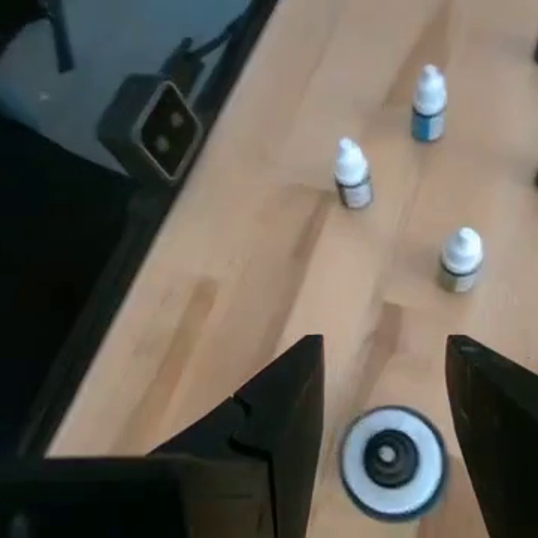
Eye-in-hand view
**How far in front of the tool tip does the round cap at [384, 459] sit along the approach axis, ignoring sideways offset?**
78 millimeters.

